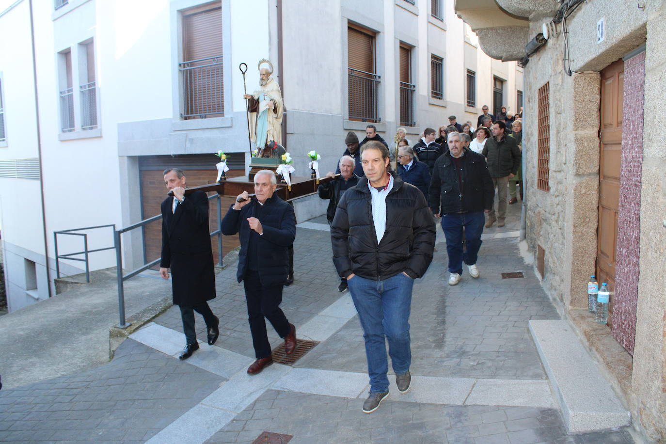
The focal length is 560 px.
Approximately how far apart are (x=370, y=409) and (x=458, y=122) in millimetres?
17318

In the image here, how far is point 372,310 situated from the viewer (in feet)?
12.6

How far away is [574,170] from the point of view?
477cm

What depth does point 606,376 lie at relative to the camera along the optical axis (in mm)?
3787

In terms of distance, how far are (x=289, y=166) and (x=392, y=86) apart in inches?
338

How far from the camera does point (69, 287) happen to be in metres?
10.2

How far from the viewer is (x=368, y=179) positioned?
3.82 meters

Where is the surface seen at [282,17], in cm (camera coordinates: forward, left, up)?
(1095, 98, 402)

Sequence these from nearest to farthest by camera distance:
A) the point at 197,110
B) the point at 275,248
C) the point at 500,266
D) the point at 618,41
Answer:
1. the point at 618,41
2. the point at 275,248
3. the point at 500,266
4. the point at 197,110

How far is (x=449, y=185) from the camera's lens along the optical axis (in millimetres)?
6488

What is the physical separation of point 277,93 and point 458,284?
4.31 m

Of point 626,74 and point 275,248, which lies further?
point 275,248

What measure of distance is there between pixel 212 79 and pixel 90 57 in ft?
18.1

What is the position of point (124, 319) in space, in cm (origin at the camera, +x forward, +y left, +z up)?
(651, 243, -113)

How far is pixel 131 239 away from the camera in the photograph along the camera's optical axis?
47.5 ft

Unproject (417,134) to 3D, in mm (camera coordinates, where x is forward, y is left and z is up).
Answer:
(16875, -2558, 2646)

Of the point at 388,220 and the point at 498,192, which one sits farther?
the point at 498,192

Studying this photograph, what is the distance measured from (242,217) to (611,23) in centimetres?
322

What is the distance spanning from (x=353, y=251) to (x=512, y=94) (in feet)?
80.3

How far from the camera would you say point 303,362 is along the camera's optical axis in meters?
5.12

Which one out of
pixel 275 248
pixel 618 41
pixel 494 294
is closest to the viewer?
pixel 618 41

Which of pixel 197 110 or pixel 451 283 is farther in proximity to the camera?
pixel 197 110

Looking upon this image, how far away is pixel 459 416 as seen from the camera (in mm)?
3697
